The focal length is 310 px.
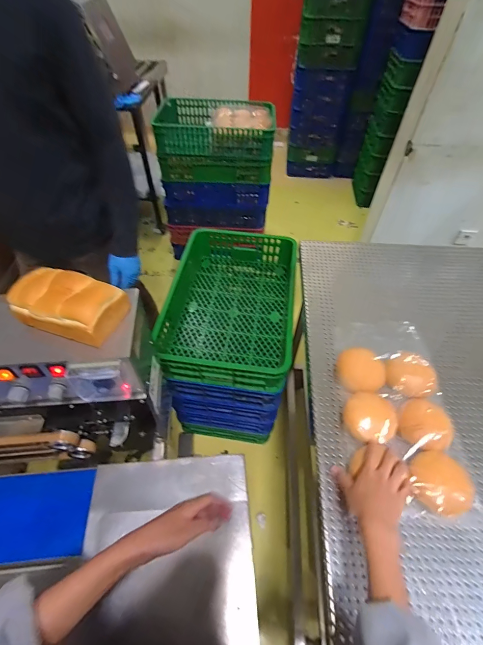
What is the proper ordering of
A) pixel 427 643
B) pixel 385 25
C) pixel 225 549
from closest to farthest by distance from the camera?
pixel 427 643
pixel 225 549
pixel 385 25

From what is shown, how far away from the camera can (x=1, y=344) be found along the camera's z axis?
609 mm

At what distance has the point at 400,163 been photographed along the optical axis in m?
1.47

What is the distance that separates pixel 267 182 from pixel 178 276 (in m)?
0.97

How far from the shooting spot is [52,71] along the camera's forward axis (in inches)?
26.64

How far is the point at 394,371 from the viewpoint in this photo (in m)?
0.66

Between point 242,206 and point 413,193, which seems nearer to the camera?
point 413,193

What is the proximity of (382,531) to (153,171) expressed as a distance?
231.2 cm

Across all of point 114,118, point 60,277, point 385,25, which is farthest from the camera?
point 385,25

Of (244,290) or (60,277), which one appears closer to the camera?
(60,277)

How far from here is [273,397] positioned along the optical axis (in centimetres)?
107.0

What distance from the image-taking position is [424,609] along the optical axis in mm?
452

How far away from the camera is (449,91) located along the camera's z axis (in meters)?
1.23

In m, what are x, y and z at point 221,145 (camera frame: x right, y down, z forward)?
(-0.098, -0.888, 1.579)

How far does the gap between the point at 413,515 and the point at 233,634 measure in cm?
33.7

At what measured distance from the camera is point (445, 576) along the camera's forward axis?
47.9cm

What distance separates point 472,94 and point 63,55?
145.5 cm

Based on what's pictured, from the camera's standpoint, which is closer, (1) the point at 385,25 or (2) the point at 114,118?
(2) the point at 114,118

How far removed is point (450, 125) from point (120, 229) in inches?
56.15

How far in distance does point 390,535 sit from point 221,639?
300 mm

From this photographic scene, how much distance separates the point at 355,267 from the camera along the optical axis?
94.0 cm

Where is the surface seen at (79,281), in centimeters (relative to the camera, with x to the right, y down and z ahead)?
(-23.9, -6.1, 46.5)

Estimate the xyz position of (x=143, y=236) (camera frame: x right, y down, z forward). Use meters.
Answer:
(-0.732, -0.641, 2.351)
